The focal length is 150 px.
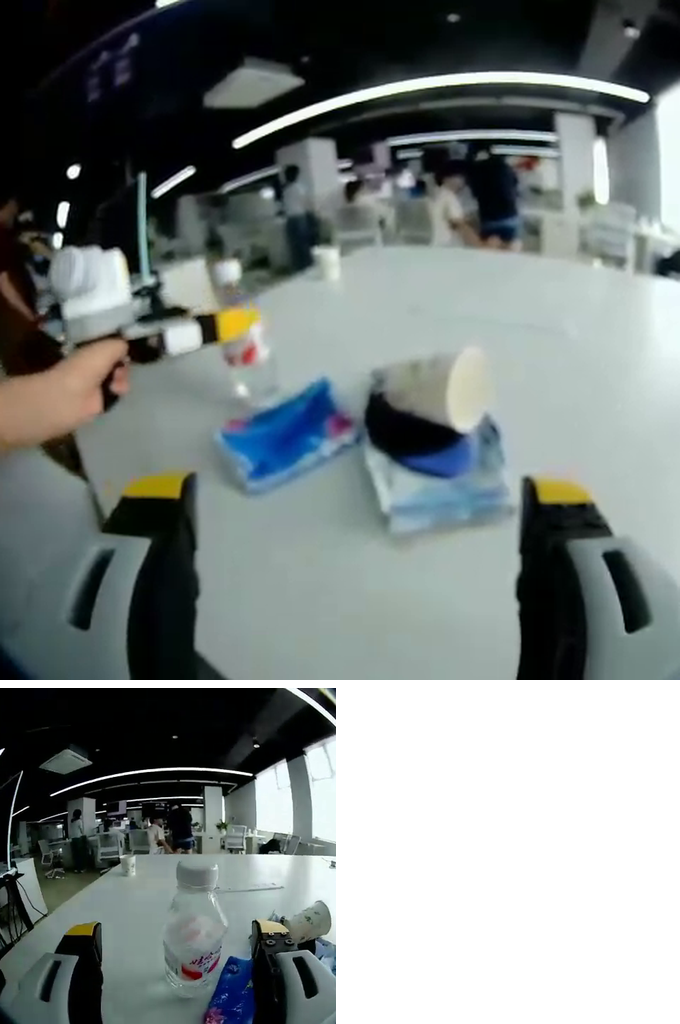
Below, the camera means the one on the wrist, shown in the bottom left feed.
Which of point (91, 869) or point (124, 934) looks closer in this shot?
point (124, 934)

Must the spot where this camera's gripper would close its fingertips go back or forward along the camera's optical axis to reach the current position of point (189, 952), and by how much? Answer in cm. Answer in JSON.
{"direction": "back", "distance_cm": 2.1}

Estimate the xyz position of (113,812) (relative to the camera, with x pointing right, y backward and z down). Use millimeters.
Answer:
(-1259, -3189, -1002)

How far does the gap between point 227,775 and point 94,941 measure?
18.298ft

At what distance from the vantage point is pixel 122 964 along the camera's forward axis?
0.183 meters

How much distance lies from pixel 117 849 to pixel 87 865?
1.265 m

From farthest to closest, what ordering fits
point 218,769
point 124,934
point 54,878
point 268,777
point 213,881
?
1. point 218,769
2. point 268,777
3. point 54,878
4. point 124,934
5. point 213,881

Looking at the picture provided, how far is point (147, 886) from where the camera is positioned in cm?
50.4

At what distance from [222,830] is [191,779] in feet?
8.774

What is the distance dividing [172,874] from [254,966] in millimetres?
563

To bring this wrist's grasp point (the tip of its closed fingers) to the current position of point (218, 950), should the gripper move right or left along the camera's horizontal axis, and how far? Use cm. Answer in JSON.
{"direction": "right", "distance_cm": 4.5}

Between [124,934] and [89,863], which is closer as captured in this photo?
[124,934]

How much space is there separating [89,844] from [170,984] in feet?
11.523

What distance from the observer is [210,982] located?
0.472ft

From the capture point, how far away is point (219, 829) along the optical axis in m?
3.512

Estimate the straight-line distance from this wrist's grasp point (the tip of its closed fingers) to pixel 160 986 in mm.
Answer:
127

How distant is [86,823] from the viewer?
4.587m

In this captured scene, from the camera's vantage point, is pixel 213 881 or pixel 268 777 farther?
pixel 268 777

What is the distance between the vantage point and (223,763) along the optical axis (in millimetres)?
3445

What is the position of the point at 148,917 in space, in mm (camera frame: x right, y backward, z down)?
(-45, -324, 142)

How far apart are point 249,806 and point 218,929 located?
5.124 m

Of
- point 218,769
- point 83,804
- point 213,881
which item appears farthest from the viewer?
point 83,804

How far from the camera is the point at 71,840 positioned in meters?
2.854

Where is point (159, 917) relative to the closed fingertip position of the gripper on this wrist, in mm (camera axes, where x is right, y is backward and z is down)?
(-21, -198, 88)

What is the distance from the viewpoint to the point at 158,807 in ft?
10.880

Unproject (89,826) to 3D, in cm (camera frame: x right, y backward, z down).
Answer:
(-281.6, -471.0, -107.8)

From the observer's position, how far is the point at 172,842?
264.5 cm
